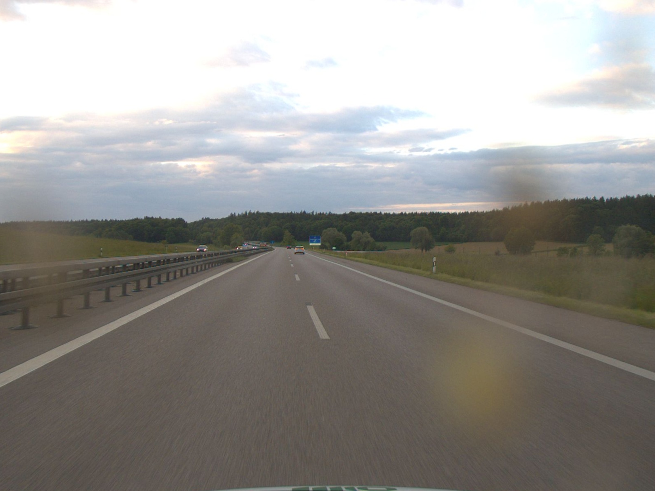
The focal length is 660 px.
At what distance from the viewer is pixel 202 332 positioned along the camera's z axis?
1120 cm

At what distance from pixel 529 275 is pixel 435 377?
21.2 metres

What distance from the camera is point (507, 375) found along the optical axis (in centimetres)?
807

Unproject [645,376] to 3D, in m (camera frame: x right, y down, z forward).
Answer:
(3.90, 1.53, 8.24)

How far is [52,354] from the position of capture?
8.79 metres

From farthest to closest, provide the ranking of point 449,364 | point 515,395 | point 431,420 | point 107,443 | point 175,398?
point 449,364, point 515,395, point 175,398, point 431,420, point 107,443

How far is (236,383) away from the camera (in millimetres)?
7237

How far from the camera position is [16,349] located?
934 centimetres

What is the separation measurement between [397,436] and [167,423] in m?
1.92

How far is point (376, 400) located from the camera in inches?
258

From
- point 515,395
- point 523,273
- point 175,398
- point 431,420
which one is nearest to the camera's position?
point 431,420

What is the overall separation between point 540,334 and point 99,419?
28.1 feet

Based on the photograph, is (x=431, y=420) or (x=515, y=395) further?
(x=515, y=395)

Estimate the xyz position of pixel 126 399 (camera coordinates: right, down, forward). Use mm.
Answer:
(-1965, 1440, 6422)

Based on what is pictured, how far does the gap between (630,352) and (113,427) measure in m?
7.69

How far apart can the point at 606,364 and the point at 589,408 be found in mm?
2894

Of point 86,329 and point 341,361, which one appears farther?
point 86,329

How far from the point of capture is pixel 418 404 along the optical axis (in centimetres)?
638

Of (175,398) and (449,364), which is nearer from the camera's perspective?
(175,398)

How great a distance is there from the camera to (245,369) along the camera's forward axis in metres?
8.03

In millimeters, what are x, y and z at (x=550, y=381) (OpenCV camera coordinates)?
(2541, 1481, 7604)

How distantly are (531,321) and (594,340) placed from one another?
2646 millimetres

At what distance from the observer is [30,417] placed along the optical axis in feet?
18.5
